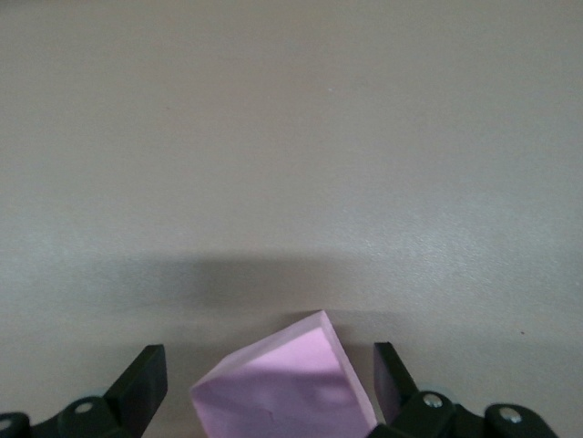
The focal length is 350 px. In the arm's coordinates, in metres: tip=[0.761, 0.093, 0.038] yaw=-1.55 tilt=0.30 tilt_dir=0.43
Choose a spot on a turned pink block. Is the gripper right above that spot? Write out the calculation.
Turned pink block: at (283, 393)
Where the gripper would land: (270, 348)
Error right in the picture ≈ 0.009 m
Error up in the picture ≈ -0.014 m
Picture right, in the arm's axes = (cos(yaw), sin(yaw)) = (cos(-1.55), sin(-1.55)) = (0.021, -1.000)
Picture up, in the arm's axes = (-sin(yaw), cos(yaw)) = (1.000, 0.021)
Move = error right × picture right + error up × picture up = 0.009 × (0.021, -1.000) + (-0.014) × (1.000, 0.021) = (-0.014, -0.009) m
Target = tip + move = (0.761, 0.093) + (-0.014, -0.009) = (0.747, 0.084) m
Length of the move = √((-0.014)² + (-0.009)²) = 0.017 m
Lined up (within 0.02 m)? 0.017 < 0.02, so yes
